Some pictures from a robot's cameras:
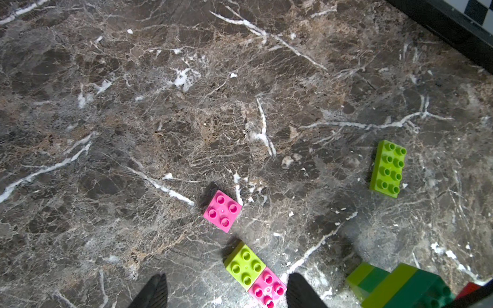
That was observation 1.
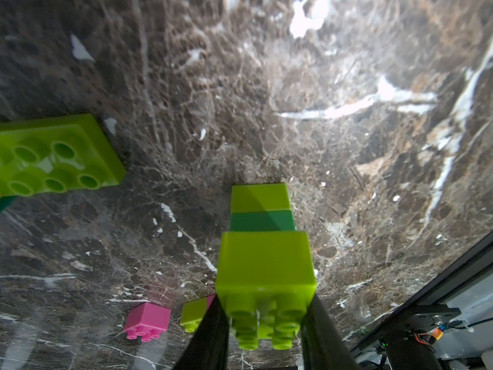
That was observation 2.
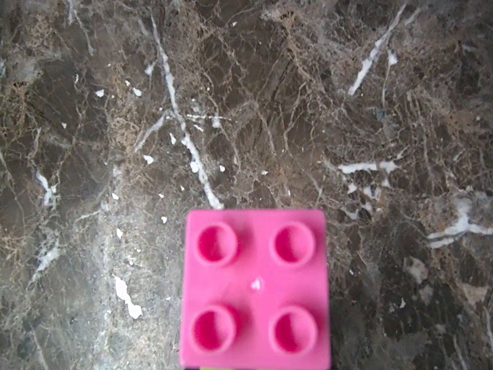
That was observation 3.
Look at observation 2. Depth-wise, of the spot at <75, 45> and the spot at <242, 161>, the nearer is the spot at <75, 45>.
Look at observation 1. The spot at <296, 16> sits three hundred sixteen millimetres from the camera.
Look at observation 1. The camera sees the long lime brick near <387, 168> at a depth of three hundred millimetres.
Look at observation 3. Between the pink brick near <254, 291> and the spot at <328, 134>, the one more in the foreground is the pink brick near <254, 291>.
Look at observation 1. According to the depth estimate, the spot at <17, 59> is two hundred twenty-three millimetres from the camera.
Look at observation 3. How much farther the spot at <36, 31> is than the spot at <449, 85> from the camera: fifty-six millimetres.
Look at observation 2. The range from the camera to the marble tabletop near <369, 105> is ninety millimetres.
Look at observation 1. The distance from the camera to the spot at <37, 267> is one hundred ninety-nine millimetres.
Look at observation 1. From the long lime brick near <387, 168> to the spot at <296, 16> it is two hundred twenty-four millimetres.
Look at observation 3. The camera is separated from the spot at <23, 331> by two hundred seventeen millimetres.
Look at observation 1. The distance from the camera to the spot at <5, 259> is one hundred ninety-three millimetres.
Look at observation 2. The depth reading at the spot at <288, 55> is seventy-seven millimetres.
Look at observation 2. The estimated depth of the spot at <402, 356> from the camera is sixty-three millimetres.
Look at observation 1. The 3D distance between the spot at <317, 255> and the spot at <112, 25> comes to three hundred fifty-seven millimetres.
